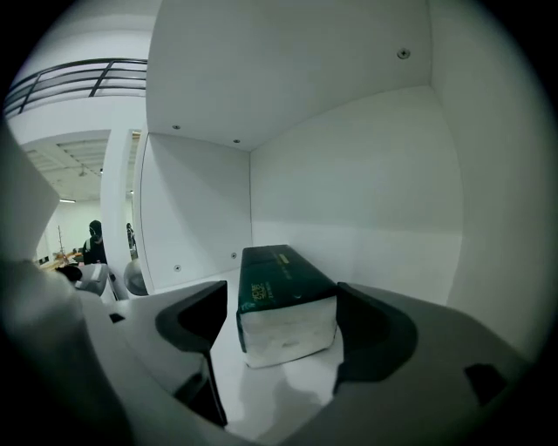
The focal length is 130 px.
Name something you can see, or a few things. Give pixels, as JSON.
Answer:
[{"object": "pack", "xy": [277, 272]}]

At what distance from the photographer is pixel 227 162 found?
0.896ft

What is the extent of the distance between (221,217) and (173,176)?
0.415 feet

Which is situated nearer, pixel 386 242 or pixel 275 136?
pixel 386 242

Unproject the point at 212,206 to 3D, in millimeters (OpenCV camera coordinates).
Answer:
(-141, -33, 257)

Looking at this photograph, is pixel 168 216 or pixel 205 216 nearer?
pixel 168 216

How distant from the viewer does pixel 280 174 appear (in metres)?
0.24

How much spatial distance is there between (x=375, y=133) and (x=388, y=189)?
71 millimetres

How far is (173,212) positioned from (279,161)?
0.22 meters

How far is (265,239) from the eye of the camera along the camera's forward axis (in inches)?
11.41

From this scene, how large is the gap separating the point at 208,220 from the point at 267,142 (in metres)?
0.21

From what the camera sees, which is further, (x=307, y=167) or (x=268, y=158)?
(x=268, y=158)

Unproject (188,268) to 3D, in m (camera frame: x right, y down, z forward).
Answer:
(-0.181, 0.094, 0.224)

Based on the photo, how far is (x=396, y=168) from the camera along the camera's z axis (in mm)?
113

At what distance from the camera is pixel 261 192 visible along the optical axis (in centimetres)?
28.4

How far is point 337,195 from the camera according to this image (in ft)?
0.55

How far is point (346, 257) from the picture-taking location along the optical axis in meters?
0.17

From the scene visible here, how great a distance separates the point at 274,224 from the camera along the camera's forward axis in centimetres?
26.4
